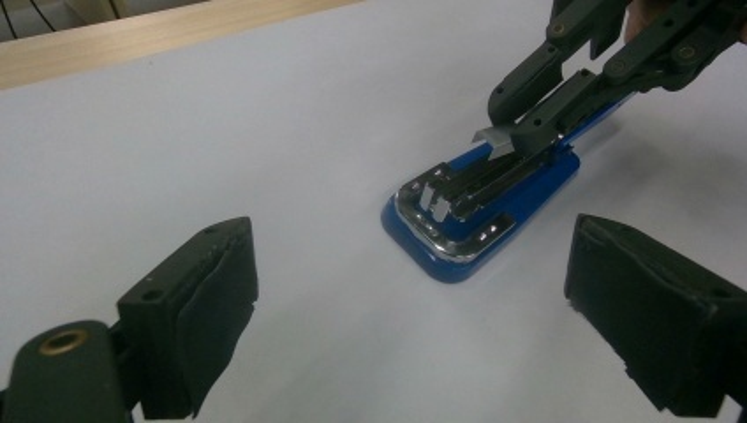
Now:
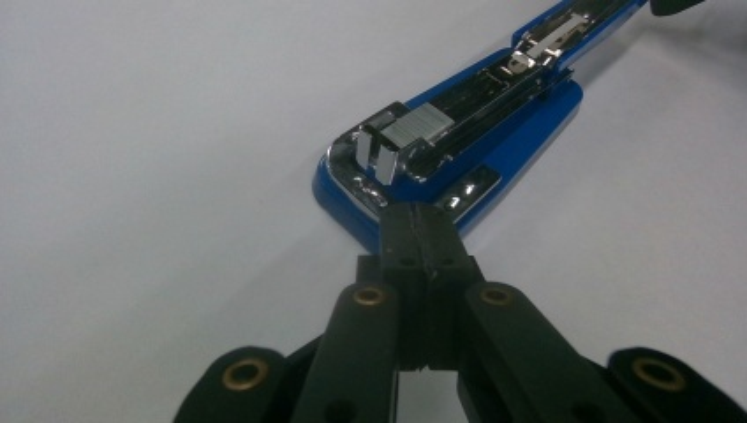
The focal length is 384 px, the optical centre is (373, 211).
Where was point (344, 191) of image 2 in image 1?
[407, 224]
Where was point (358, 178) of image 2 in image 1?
[418, 216]
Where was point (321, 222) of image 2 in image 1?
[387, 244]
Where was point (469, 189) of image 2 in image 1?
[493, 229]
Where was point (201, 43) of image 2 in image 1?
[296, 103]
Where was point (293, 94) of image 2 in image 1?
[364, 148]
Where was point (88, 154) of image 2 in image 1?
[224, 182]
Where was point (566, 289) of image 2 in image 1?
[558, 305]
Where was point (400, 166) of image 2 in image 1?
[449, 211]
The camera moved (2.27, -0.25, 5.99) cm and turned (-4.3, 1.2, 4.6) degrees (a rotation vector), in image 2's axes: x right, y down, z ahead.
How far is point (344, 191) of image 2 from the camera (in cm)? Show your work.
In image 1: (407, 224)
Lens distortion: small
With the camera's turn undone = (407, 224) rotated by (4.3, -1.2, -4.6) degrees = (399, 193)
Shift in x = 399 - 344 = 55 px
Pixels from centre = 399 - 373 = 26 px
Depth = (focal length * move right - pixels from centre * move ahead) / shift = (384 * 2.27 - 26 * 5.99) / 55 = (871.68 - 155.74) / 55 = 715.94 / 55 = 13.0 cm
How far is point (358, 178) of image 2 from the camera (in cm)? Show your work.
In image 1: (418, 216)
Lens distortion: small
With the camera's turn undone = (418, 216) rotated by (4.3, -1.2, -4.6) degrees = (409, 184)
Shift in x = 409 - 358 = 51 px
Pixels from centre = 409 - 373 = 36 px
Depth = (focal length * move right - pixels from centre * move ahead) / shift = (384 * 2.27 - 36 * 5.99) / 51 = (871.68 - 215.64) / 51 = 656.04 / 51 = 12.9 cm
